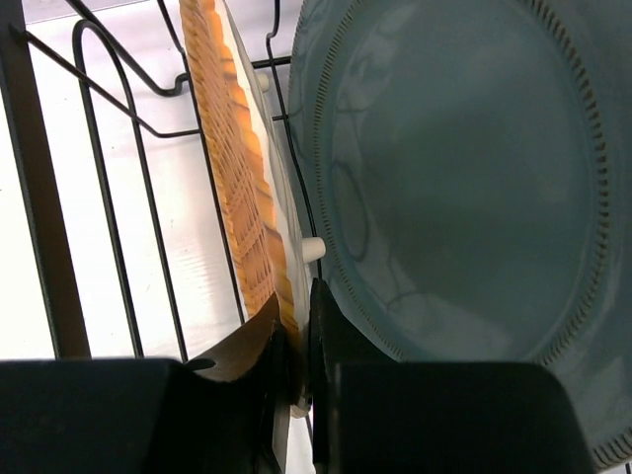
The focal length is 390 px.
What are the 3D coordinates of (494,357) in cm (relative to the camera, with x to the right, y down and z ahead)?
(6.3, 4.2, 13.9)

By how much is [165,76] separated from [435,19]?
0.19 meters

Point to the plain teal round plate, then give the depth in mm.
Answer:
(464, 197), 137 mm

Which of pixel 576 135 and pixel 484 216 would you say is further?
pixel 484 216

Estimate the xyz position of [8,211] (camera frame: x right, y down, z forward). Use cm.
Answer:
(-19.2, -1.7, 23.9)

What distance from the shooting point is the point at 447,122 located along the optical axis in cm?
13.6

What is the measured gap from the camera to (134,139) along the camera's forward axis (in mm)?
252

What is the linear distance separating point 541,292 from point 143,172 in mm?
228

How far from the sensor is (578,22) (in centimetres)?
9.1

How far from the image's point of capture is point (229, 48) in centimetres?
11.6

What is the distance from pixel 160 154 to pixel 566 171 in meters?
0.23

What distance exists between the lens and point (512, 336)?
13.2cm

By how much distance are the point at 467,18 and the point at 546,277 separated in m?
0.08

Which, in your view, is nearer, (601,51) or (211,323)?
(601,51)

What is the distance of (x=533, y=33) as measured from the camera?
0.10 metres

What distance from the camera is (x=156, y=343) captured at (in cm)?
24.7

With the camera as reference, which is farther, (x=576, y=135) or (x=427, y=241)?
(x=427, y=241)

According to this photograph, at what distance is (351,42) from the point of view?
0.567 feet

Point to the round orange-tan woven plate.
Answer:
[237,178]
